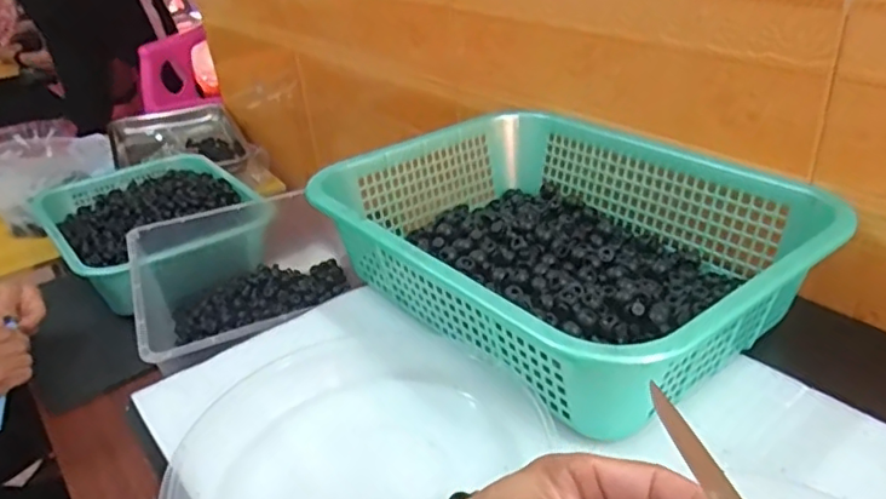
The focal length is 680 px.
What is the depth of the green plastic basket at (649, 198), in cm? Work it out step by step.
Endpoints: (313, 205), (853, 208)
Physical size ≈ 46.2 cm
Size in pixels = √((853 - 313)² + (208 - 205)²) = 540 px
Distance from the camera = focal length × physical size / size in pixels = 680 × 46.2 / 540 = 58.2 cm
